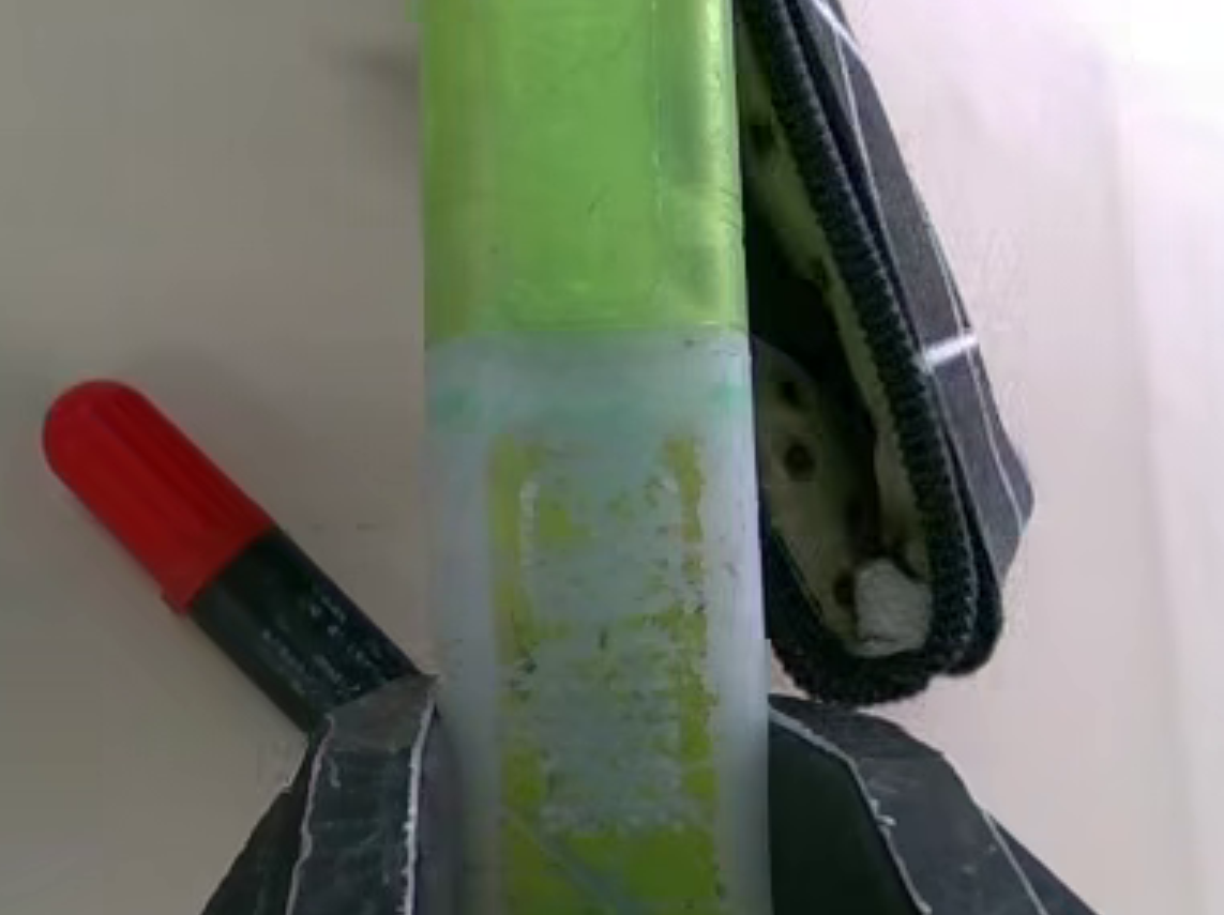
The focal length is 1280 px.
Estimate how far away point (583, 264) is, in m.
0.09
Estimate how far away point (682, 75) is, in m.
0.09
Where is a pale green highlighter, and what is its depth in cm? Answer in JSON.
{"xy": [583, 187], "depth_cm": 9.1}
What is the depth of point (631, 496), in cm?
8.8
